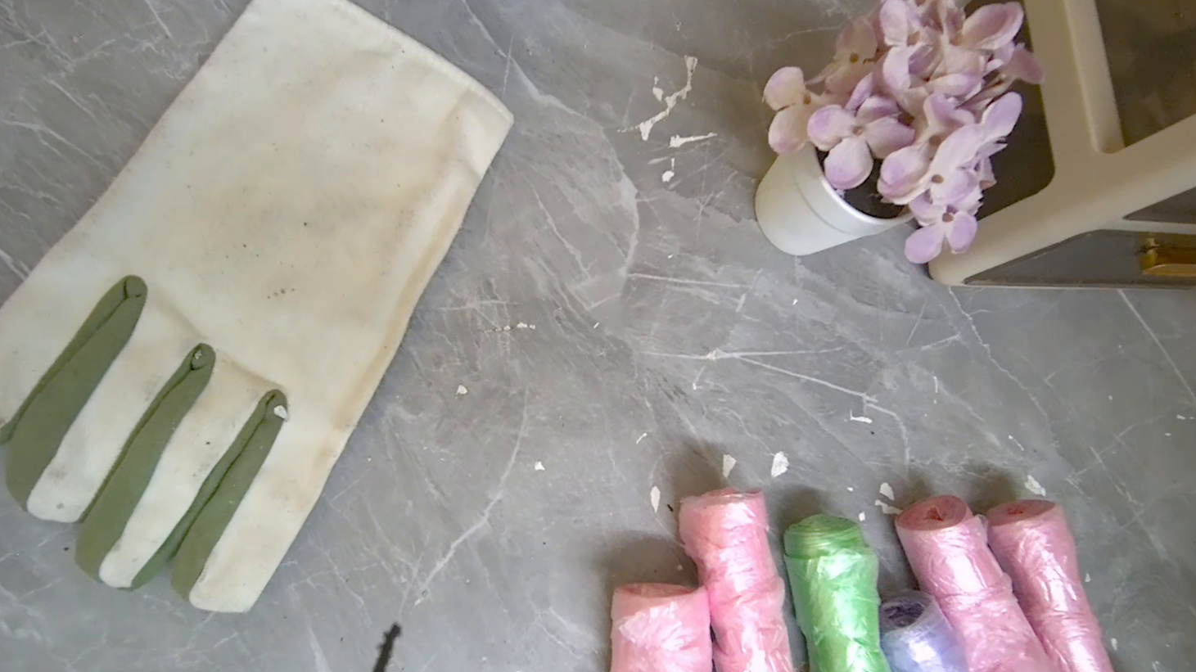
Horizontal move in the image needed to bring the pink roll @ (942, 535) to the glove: left.
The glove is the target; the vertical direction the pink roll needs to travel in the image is up.
